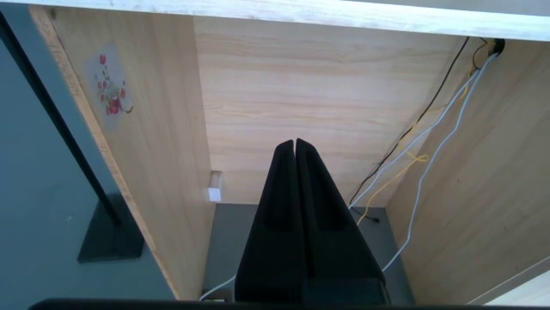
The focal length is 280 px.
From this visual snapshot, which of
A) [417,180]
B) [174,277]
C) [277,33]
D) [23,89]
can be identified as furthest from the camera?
[23,89]

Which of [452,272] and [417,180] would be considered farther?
[417,180]

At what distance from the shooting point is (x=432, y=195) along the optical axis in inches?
35.64

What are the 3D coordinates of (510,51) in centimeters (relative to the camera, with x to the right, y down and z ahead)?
(56.4, -26.0, 65.4)

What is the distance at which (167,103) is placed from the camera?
0.529 m

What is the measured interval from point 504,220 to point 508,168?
12.3 cm

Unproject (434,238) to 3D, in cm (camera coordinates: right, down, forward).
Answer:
(52.1, 23.9, 89.1)

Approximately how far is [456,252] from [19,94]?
172.9cm

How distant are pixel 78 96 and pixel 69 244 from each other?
2.965 feet

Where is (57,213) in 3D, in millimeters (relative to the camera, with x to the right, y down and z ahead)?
(-761, 183, 1040)

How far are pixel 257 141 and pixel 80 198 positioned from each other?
0.711 metres

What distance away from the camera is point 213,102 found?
821 mm

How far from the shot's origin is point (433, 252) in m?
0.894

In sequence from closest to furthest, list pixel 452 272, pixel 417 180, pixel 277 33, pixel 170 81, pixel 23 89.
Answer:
1. pixel 170 81
2. pixel 277 33
3. pixel 452 272
4. pixel 417 180
5. pixel 23 89

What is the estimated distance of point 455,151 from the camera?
815 millimetres

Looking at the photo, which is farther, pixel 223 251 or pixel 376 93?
pixel 223 251

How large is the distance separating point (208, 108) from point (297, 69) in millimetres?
281

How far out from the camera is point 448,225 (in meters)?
0.835

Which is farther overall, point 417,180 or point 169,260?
point 417,180

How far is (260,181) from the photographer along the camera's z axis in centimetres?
108.1

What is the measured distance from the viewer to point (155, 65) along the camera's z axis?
46.3 cm

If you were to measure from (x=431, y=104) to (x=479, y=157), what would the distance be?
0.197 metres

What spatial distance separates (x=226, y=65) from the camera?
2.441ft
